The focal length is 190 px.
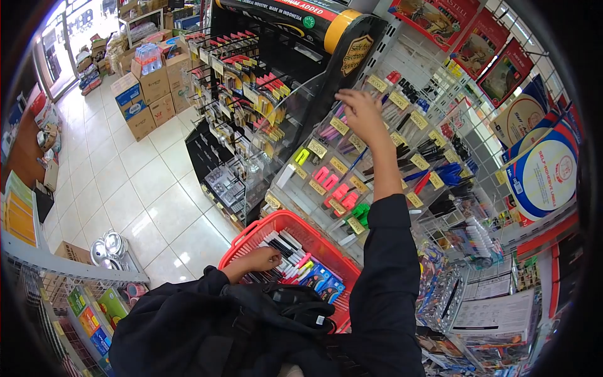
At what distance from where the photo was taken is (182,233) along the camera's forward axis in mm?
1279

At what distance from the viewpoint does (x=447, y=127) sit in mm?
393

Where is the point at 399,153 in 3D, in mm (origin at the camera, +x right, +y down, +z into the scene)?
(273, -93, 447)

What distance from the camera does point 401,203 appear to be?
1.096 feet

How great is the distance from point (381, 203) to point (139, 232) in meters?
1.718

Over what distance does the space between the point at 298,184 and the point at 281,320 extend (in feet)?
1.316

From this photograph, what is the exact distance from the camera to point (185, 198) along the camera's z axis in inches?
55.04

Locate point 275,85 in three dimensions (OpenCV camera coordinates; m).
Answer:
(-0.047, -0.242, 0.406)

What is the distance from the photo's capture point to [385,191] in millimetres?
333

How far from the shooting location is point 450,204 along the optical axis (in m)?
0.414

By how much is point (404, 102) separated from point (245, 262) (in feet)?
1.948

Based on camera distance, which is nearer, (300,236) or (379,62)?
(379,62)

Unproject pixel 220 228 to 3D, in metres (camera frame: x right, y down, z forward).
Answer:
(-0.569, 0.304, 1.393)

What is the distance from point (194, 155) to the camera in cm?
102.3

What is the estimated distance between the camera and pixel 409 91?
1.321 feet

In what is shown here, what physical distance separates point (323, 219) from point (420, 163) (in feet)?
1.120

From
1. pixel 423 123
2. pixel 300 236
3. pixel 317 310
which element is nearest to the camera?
pixel 317 310

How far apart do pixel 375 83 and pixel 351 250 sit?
20.10 inches

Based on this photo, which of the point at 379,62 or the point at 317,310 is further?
the point at 379,62

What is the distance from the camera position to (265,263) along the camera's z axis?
1.693 ft

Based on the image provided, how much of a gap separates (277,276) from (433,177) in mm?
553

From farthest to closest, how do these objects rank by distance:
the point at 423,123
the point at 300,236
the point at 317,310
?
the point at 300,236 → the point at 423,123 → the point at 317,310
